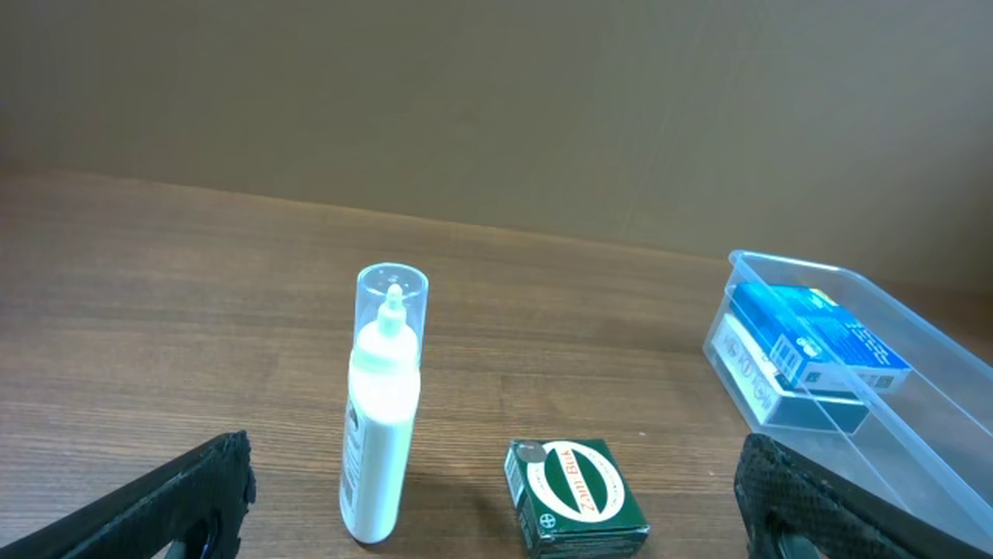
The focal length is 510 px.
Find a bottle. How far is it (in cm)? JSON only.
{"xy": [391, 300], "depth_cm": 19.3}
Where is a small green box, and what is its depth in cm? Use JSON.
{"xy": [581, 517], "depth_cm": 26.1}
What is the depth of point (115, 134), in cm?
53.0
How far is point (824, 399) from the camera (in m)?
0.371
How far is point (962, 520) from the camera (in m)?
0.238
